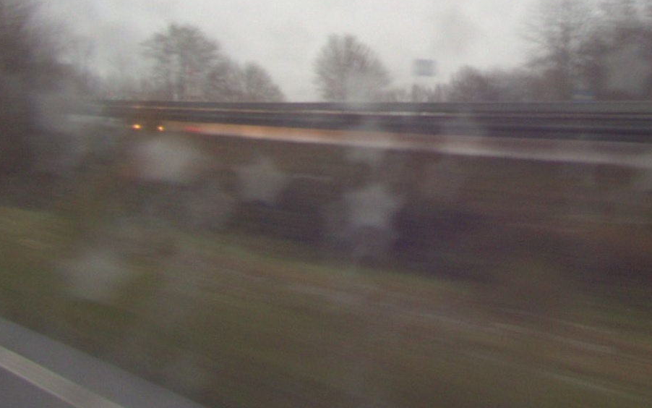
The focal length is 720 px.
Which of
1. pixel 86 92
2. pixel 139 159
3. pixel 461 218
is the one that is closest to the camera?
pixel 461 218

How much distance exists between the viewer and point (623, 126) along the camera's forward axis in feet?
29.6

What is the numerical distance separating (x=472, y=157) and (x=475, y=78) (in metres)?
50.1

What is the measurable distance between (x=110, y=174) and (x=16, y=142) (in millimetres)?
5690

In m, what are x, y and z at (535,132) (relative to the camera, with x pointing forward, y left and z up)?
(9.92, -2.97, 0.97)

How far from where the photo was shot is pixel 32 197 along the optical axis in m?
16.6

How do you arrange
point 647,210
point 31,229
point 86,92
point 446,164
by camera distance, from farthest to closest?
point 86,92 > point 31,229 > point 446,164 > point 647,210

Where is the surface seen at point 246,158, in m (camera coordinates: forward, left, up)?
(14.25, 1.50, 0.87)

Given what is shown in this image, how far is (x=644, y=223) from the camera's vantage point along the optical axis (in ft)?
24.3

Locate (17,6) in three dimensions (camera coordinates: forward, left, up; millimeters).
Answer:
(19063, 7827, 4950)

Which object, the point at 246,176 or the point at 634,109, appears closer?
the point at 634,109

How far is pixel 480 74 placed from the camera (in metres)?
59.1

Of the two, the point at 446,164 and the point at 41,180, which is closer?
the point at 446,164

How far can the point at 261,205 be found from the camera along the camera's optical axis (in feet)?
37.8

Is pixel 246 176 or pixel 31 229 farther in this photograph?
pixel 246 176

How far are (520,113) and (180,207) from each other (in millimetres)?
6331

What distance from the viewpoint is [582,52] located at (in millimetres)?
31033

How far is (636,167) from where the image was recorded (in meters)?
8.56

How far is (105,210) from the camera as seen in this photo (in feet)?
44.3

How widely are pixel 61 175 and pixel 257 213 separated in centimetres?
843

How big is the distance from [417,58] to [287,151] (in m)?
12.7

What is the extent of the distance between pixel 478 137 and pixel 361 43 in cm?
6156

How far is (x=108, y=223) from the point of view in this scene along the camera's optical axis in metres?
13.1
